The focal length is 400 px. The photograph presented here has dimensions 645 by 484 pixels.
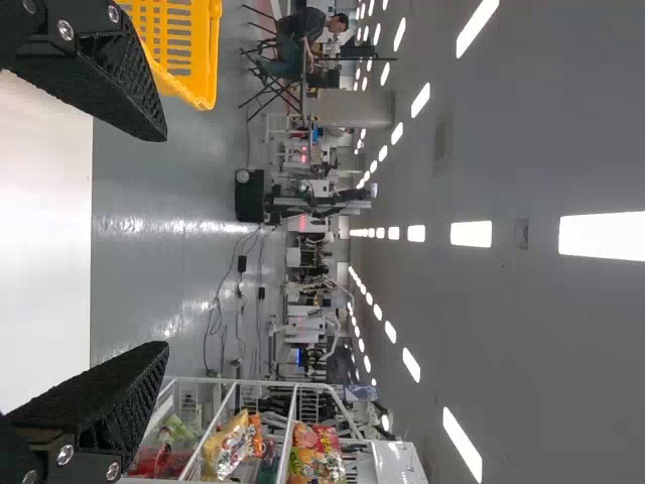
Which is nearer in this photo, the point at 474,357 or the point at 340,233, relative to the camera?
the point at 474,357

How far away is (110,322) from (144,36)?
178.9 cm

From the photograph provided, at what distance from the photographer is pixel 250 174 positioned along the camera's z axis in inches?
173.08

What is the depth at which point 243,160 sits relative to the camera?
4.81 m

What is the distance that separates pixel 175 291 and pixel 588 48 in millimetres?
3248

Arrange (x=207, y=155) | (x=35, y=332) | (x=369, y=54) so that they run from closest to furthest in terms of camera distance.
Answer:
(x=35, y=332) → (x=207, y=155) → (x=369, y=54)

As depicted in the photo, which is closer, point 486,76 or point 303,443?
point 303,443

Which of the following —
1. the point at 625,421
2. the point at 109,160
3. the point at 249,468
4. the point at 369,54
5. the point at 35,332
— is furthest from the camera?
the point at 369,54

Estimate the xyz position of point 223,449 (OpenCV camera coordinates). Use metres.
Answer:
(-0.357, 0.723, 1.357)

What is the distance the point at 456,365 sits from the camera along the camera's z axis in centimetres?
483.0

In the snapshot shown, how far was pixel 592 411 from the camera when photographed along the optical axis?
2464 millimetres

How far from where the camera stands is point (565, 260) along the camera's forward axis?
2773 mm

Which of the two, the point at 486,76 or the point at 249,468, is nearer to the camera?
the point at 249,468

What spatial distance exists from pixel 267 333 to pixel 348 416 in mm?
5458

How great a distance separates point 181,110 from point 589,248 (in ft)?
9.39

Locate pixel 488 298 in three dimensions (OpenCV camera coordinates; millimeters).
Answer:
(1626, 599, 3995)

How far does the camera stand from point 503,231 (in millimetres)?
3720

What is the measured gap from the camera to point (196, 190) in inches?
123.05

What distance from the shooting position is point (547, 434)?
2916 millimetres

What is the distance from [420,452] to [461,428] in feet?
6.15

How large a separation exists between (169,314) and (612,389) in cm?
278.8

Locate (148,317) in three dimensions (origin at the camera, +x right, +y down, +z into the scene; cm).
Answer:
(-105.8, 46.1, 234.7)

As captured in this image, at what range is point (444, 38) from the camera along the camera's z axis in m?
5.55
